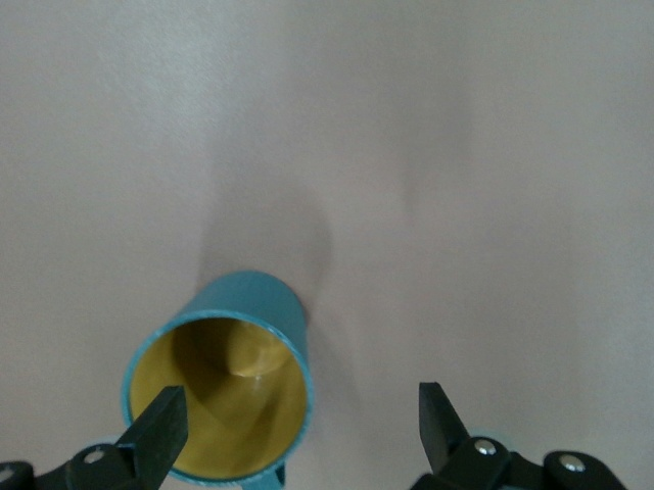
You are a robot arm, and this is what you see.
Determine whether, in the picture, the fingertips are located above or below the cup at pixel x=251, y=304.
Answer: Below
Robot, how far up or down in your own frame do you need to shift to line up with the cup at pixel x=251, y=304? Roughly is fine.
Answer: 3 cm up
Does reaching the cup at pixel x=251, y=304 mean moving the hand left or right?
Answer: Left
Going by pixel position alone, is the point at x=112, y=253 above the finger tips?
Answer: Yes
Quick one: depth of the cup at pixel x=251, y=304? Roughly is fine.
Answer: Around 18 cm
